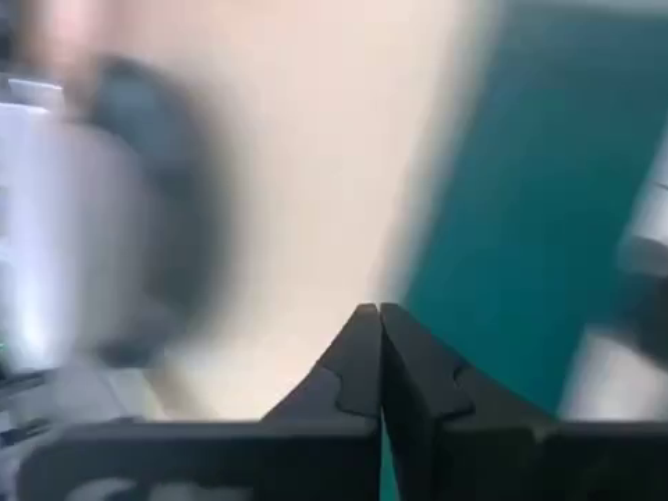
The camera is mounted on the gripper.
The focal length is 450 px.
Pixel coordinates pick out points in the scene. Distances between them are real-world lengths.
Q1. Next, the distance between point [454, 365] and point [473, 95]. Tell me briefly.
A1. It comes to 10.3 cm.

Q2. ok so point [434, 121] and point [510, 414], which one is further away from the camera in this shot
Tell me briefly.
A2. Point [434, 121] is the farther one.

Q3. How far off is point [473, 95] from whoever took this picture? Tell me briefly.
A3. Approximately 14.5 cm.

Q4. Okay, point [664, 174] versus point [100, 155]: which one's closer to the camera? Tell me briefly.
A4. The closer one is point [664, 174].

Q5. Which is nearer in depth, point [277, 258] or point [454, 365]? Tell me briefly.
A5. Point [454, 365] is closer.

